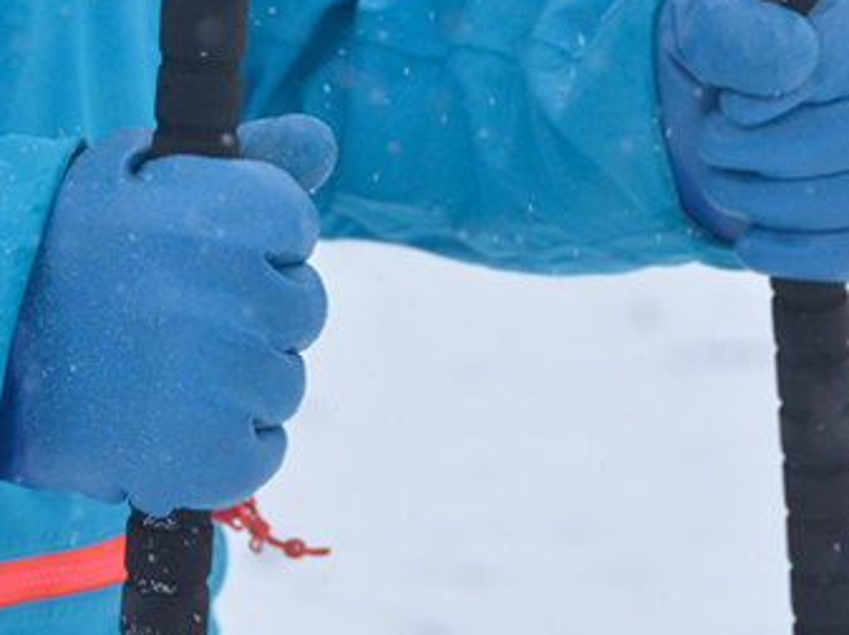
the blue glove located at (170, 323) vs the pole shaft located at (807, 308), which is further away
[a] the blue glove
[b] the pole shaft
b
